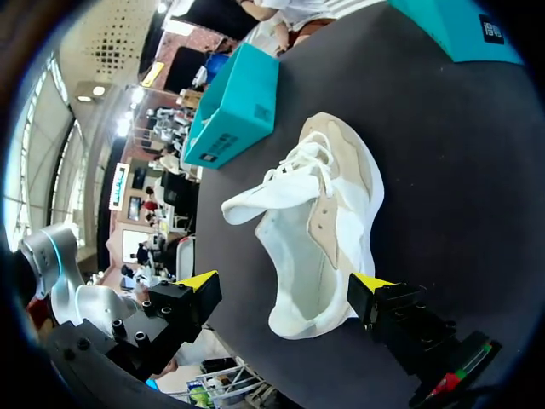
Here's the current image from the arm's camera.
Operator: Which one is deeper in the image, point 398,291 or point 210,241?
Robot: Point 210,241 is farther.
Operator: Between point 330,254 and point 179,223, which is further from where the shot was taken?
Robot: Point 179,223 lies farther out.
Operator: I'd like the distance from the camera to point 307,272. [cm]
Robot: I'd estimate 19.9 cm.
Operator: Estimate depth: point 309,150. [cm]
Robot: Its depth is about 18.7 cm.
Operator: Quick sanity check: point 180,137 more than 200 cm out from the camera? Write 1 for yes and 0 for no.
Robot: 1
Operator: Estimate the true distance between point 398,291 and point 330,254. [cm]
Robot: About 7.3 cm apart.
